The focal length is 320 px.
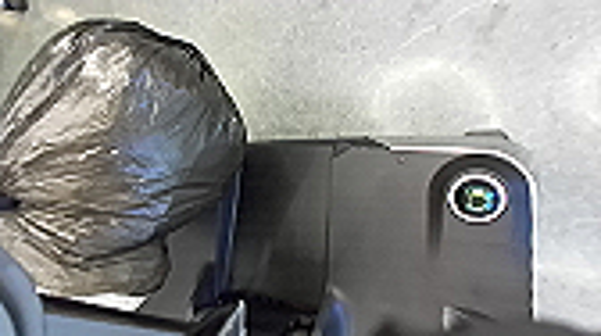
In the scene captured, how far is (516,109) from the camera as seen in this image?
0.562 metres

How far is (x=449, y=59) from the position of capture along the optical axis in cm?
60.5

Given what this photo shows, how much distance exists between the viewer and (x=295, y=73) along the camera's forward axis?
2.436 feet

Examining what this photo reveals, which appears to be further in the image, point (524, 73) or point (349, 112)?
point (349, 112)

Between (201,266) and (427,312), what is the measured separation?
0.343 metres

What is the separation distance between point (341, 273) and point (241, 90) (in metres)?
0.554

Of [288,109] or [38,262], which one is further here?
[288,109]

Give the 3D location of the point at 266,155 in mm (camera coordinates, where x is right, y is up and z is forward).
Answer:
(-55, 21, 541)

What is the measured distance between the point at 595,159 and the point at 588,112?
7.6 centimetres

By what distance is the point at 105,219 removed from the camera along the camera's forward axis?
12.97 inches

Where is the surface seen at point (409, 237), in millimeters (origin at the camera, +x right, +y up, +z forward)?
(129, -82, 379)

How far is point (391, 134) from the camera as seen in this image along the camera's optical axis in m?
0.659

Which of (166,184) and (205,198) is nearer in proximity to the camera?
(166,184)

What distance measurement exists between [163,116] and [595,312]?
706mm

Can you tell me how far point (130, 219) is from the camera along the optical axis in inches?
13.30

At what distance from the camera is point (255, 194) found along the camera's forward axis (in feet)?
1.754

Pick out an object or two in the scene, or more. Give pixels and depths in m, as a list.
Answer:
- rounded trash bag (130, 134): 0.318 m

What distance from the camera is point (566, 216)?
1.754ft
